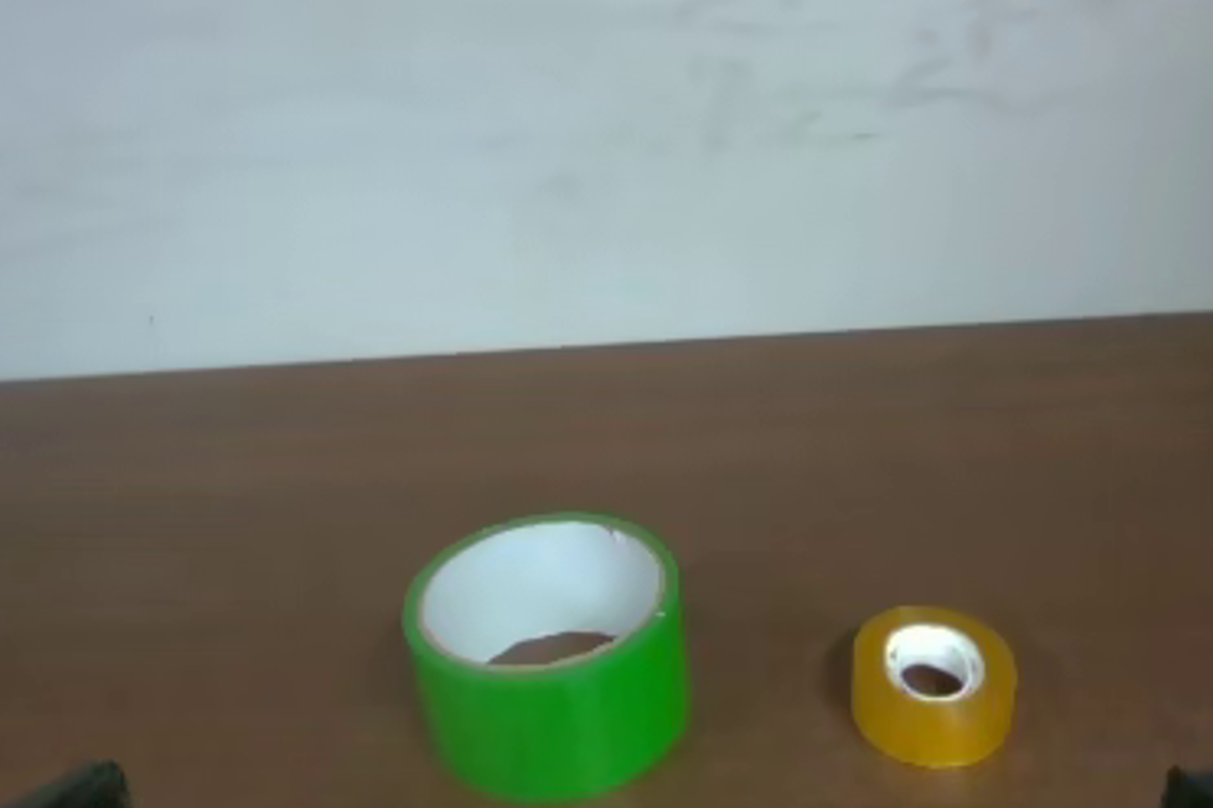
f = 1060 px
<question>If the box drawn around the green-rimmed tape roll at pixel (552, 728) is expanded until it covers the yellow tape roll at pixel (937, 676) too, which vertical edge of the box stays where it was, the right or left one?</question>
<answer>Left.</answer>
<question>Is the yellow tape roll at pixel (937, 676)'s center x pixel coordinate less than the green-rimmed tape roll at pixel (552, 728)'s?</question>
<answer>No.</answer>
